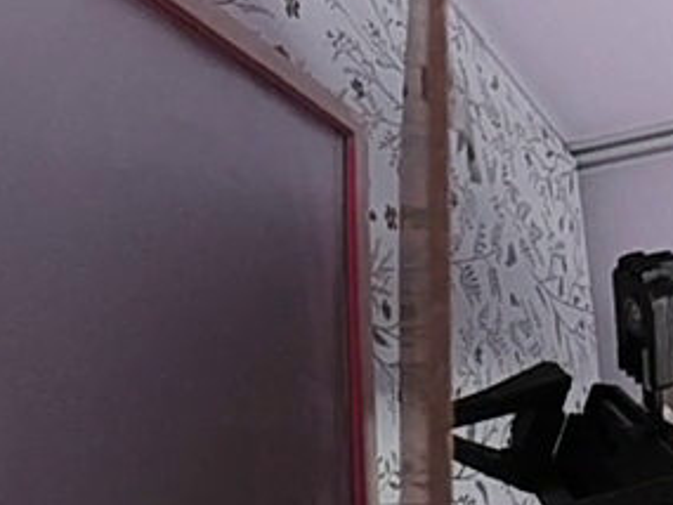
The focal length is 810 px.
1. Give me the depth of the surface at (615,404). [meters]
0.36 m.
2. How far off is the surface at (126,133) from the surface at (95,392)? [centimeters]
10 cm.
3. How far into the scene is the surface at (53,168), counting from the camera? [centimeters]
27 cm.
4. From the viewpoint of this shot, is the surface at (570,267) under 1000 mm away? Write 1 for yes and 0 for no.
1
